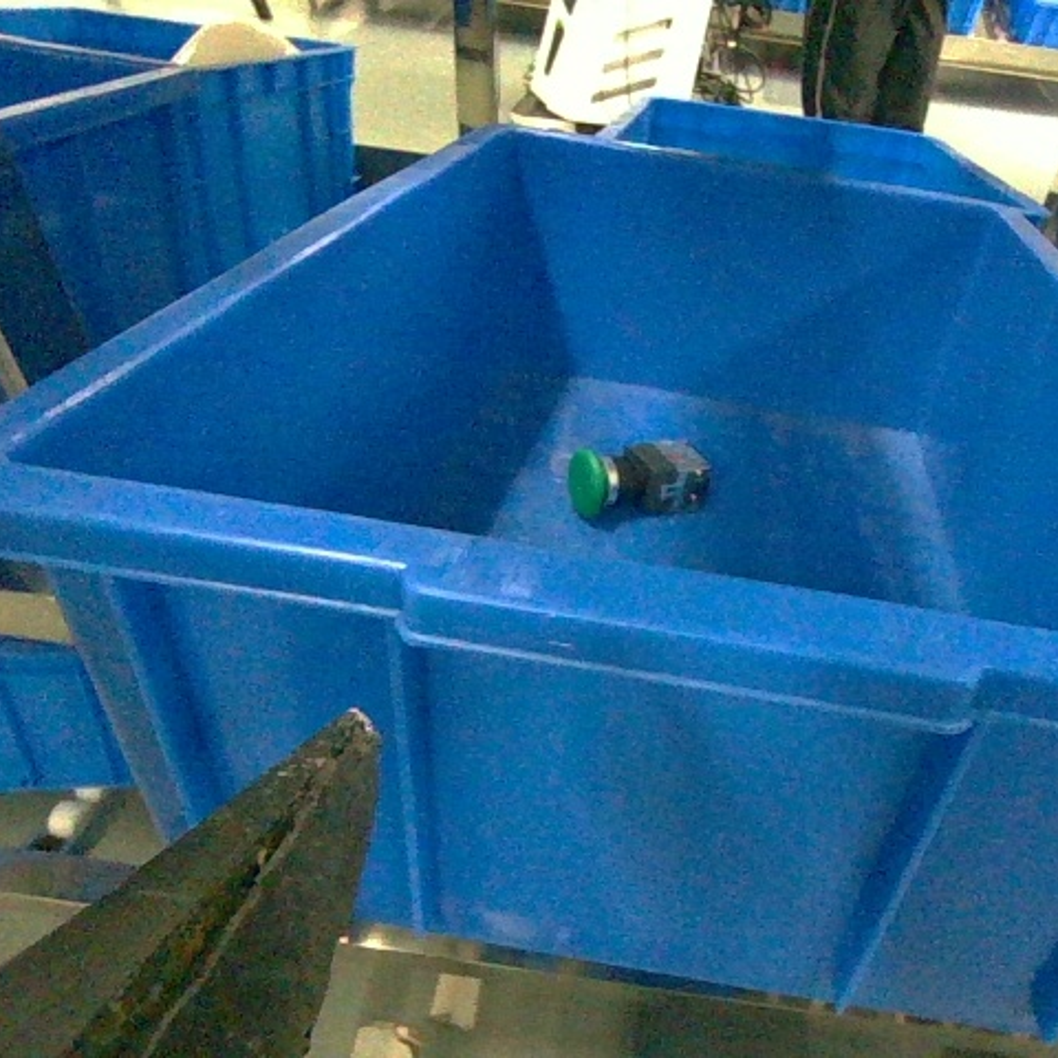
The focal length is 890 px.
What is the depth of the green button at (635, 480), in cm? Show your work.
Physical size ≈ 8.2 cm
Edges: (570, 488), (710, 472)
Size in pixels = √((710 − 570)² + (488 − 472)²) = 141 px
Depth = focal length × physical size / size in pixels = 890 × 8.2 / 141 = 51.8 cm
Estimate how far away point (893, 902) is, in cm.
22.4
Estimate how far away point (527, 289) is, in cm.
61.8
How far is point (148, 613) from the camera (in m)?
0.207
